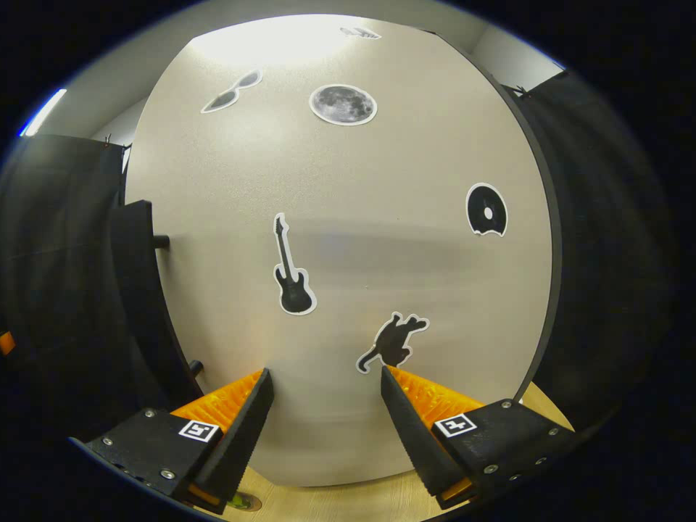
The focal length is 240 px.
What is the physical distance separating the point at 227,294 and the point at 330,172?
4.37 inches

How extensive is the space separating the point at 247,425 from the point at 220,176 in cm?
16.6

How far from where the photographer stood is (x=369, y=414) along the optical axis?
0.16 m

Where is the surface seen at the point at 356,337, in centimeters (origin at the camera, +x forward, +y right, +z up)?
(14.9, 0.7, -5.8)

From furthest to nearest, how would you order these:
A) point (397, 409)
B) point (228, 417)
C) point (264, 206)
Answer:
point (264, 206) → point (397, 409) → point (228, 417)

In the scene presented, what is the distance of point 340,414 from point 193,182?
8.89 inches

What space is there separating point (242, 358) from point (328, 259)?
9.6 centimetres

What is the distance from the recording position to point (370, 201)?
0.483 ft

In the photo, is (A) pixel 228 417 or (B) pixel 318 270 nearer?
(A) pixel 228 417

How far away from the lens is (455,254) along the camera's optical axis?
16.3cm

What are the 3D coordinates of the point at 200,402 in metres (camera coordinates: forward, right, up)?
(0.078, -0.071, -0.081)

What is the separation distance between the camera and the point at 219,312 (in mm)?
130

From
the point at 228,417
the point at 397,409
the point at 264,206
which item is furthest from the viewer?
the point at 264,206

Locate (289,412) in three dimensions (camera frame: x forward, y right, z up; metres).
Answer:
(0.142, -0.042, -0.135)

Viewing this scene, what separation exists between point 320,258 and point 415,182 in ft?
0.30

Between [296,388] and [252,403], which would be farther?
[296,388]

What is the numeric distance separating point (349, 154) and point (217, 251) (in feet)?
0.37

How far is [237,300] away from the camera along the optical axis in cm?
13.2

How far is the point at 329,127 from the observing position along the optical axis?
13.9 cm

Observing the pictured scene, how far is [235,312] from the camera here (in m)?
0.13

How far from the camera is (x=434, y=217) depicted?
15.8 centimetres

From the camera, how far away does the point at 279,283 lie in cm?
13.8

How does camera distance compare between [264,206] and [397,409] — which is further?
[264,206]
